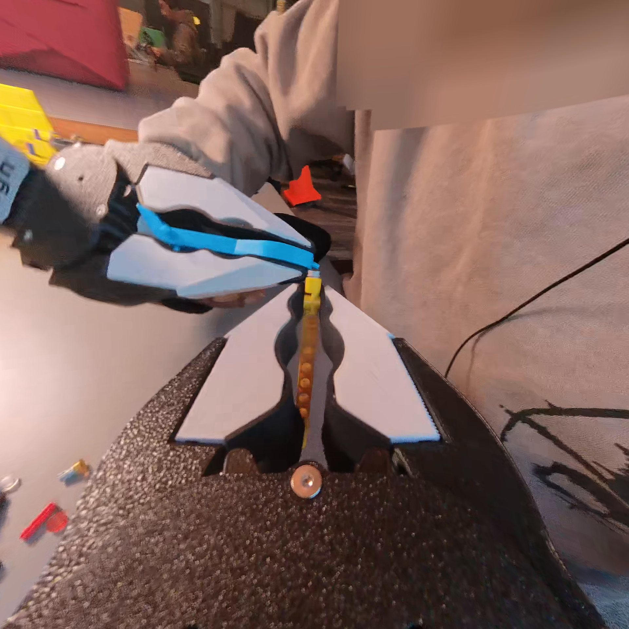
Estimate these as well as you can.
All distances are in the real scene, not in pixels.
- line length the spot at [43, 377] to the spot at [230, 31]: 608.9cm.
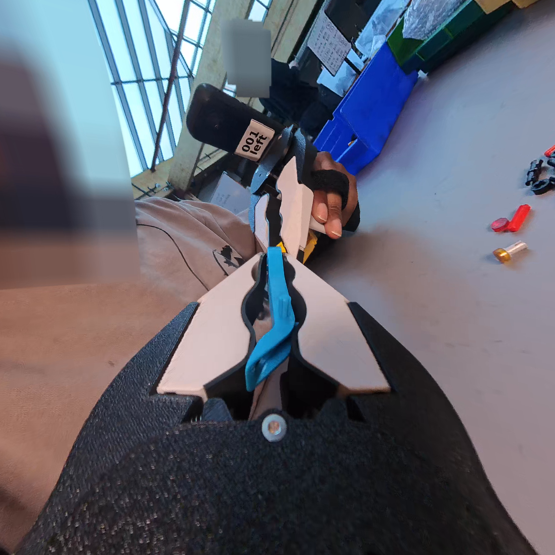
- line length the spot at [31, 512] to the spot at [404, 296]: 29.9cm.
